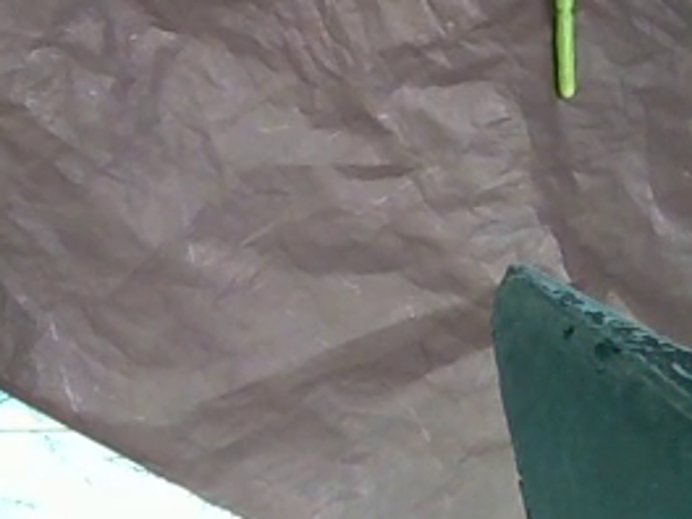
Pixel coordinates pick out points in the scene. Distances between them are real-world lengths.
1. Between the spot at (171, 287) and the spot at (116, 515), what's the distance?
That's roughly 75 mm.
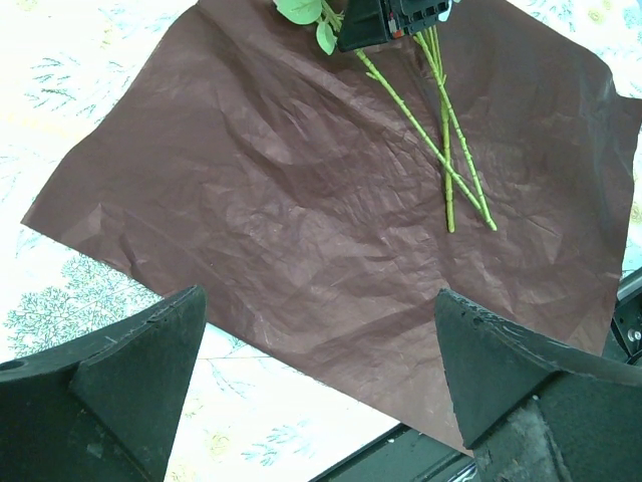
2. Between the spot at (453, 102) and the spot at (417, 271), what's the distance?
That's roughly 207 mm.
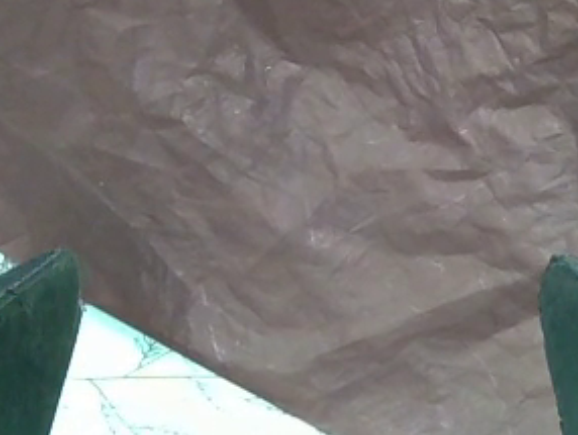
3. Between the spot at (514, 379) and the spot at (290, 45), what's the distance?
That's roughly 181 mm.
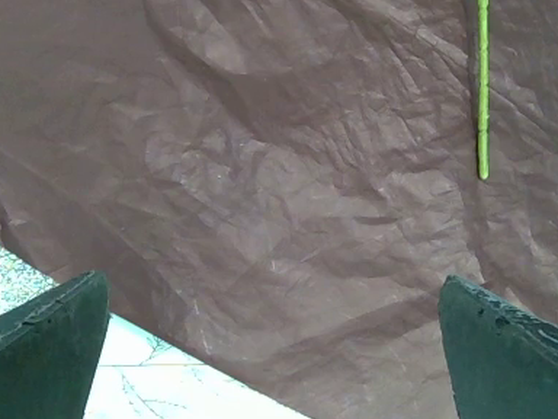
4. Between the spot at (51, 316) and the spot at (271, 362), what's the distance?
That's roughly 235 mm.
